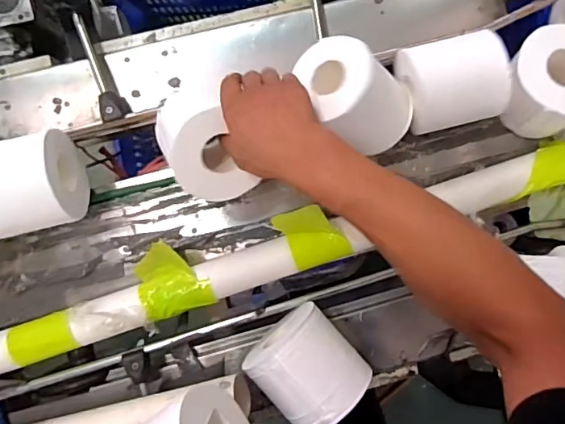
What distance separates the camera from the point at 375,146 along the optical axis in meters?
0.567

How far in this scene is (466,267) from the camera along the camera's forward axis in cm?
35.8

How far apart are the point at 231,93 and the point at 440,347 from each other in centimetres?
41.0

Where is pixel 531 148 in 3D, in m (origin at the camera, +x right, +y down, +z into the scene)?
(0.322, -0.081, 0.604)

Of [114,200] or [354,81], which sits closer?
[354,81]

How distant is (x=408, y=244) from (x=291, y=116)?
6.45 inches

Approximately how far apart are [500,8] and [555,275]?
1.199 feet

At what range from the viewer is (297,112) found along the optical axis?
456 mm

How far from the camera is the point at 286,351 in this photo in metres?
0.536

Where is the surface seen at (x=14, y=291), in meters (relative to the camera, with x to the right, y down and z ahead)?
(-0.319, 0.093, 0.642)

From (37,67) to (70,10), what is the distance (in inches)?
3.32

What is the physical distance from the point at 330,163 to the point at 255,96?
4.39 inches

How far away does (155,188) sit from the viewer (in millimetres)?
644

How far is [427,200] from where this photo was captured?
391 millimetres

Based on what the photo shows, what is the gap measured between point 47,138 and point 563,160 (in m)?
0.598

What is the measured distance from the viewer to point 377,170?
0.411 m

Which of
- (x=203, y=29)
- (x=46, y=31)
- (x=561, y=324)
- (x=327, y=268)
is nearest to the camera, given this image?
(x=561, y=324)

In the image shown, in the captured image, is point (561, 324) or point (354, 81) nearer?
point (561, 324)

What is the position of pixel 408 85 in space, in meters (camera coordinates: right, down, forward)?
(0.148, -0.149, 0.557)

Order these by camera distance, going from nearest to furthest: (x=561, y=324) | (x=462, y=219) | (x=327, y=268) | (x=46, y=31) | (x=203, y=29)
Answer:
(x=561, y=324) → (x=462, y=219) → (x=203, y=29) → (x=46, y=31) → (x=327, y=268)

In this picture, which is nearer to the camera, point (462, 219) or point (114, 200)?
point (462, 219)

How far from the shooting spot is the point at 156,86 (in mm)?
623

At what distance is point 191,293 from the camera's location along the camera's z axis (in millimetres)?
584
